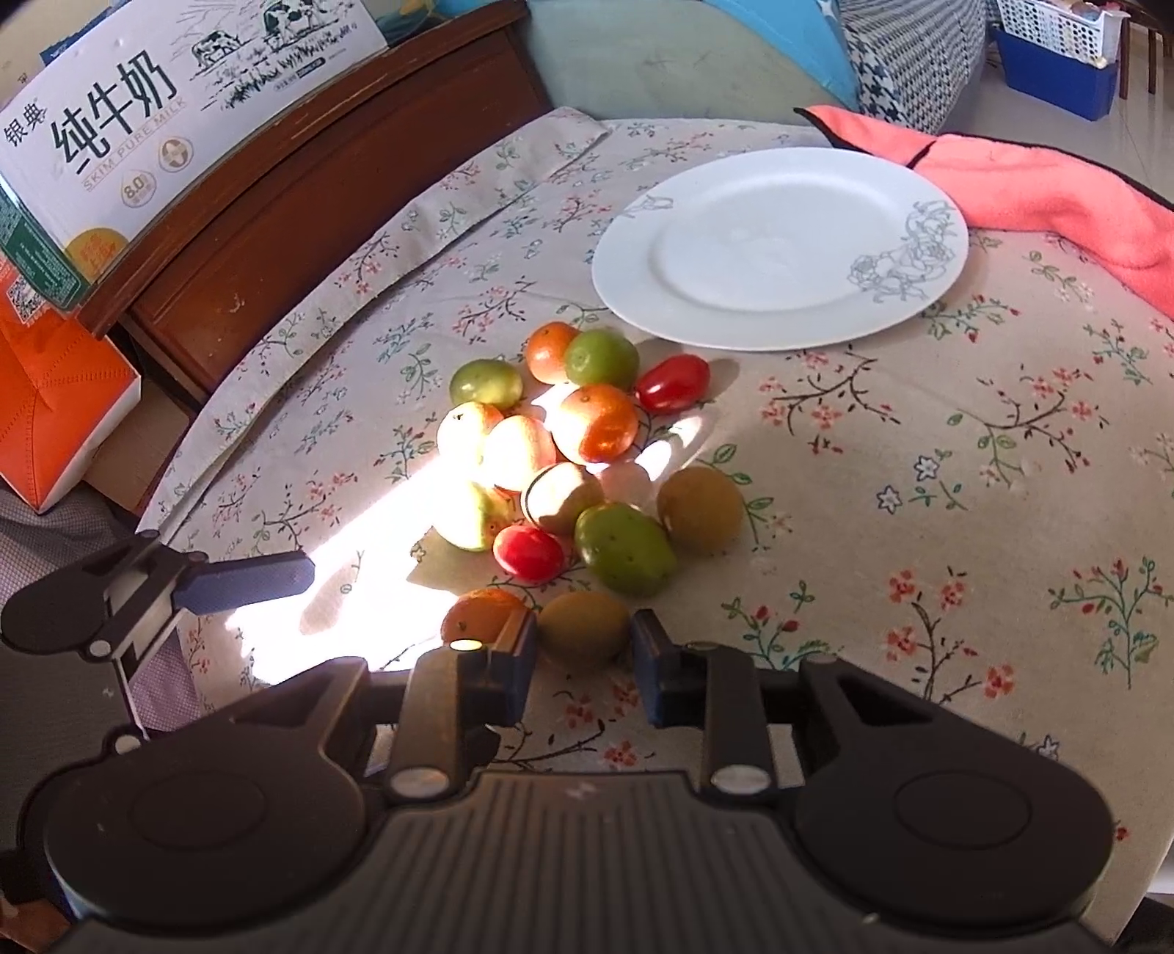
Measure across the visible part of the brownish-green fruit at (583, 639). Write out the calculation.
Physical size ≈ 2.2 cm
Edges: (583, 591), (583, 671)
Apparent size = 671 − 591 = 80 px
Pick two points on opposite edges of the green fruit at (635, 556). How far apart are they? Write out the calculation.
Physical size ≈ 3.6 cm
Edges: (578, 520), (669, 577)
Apparent size = √((669 − 578)² + (577 − 520)²) = 107 px
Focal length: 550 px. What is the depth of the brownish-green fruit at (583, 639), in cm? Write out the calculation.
Distance from the camera = focal length × physical size ÷ apparent size = 550 × 2.2 ÷ 80 = 15.1 cm
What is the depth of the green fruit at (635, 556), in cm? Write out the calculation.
Distance from the camera = focal length × physical size ÷ apparent size = 550 × 3.6 ÷ 107 = 18.5 cm
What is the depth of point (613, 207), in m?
0.351
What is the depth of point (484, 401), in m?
0.248
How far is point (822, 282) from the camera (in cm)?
22.6
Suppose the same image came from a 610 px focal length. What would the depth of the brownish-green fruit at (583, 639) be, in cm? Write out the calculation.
Distance from the camera = focal length × physical size ÷ apparent size = 610 × 2.2 ÷ 80 = 16.8 cm
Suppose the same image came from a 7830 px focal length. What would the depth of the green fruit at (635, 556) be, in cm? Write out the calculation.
Distance from the camera = focal length × physical size ÷ apparent size = 7830 × 3.6 ÷ 107 = 263.4 cm
